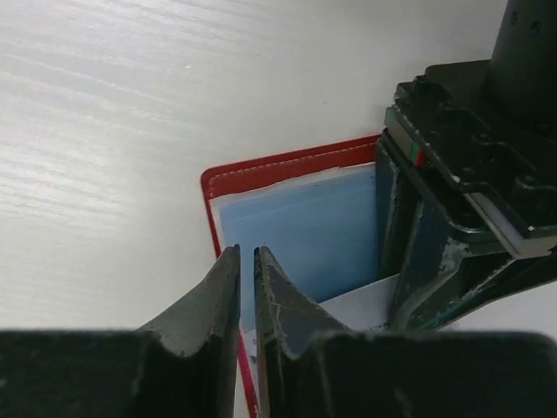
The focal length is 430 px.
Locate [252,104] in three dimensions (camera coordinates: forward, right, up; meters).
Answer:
(0.171, -0.011, 0.041)

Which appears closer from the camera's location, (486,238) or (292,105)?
(486,238)

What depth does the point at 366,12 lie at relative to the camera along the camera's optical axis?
17.4 centimetres

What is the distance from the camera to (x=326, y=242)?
18.0 centimetres

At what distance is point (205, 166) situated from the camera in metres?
0.172

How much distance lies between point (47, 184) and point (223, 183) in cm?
6.8

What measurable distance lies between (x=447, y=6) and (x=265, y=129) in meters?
0.091

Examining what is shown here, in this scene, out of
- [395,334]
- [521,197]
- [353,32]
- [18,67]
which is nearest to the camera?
[395,334]

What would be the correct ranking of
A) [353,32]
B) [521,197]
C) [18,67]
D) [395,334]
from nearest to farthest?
[395,334]
[521,197]
[18,67]
[353,32]

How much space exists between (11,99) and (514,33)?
16.5 centimetres

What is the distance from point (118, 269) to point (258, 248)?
2.29 inches

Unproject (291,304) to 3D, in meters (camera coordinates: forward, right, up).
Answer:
(0.094, 0.003, -0.021)

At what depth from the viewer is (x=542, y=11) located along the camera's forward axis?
0.108 metres

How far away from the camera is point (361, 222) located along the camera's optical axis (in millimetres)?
181

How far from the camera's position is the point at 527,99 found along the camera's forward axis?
0.390 feet

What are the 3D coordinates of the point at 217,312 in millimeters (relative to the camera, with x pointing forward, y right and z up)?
(89, -13, -21)

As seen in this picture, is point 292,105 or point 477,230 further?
point 292,105

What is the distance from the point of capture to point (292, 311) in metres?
0.089

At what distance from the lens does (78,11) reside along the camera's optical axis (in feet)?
0.495

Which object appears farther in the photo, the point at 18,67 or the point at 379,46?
the point at 379,46

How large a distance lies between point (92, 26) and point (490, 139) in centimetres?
13.9

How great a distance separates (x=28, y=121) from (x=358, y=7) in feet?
0.444

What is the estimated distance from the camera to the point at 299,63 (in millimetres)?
172
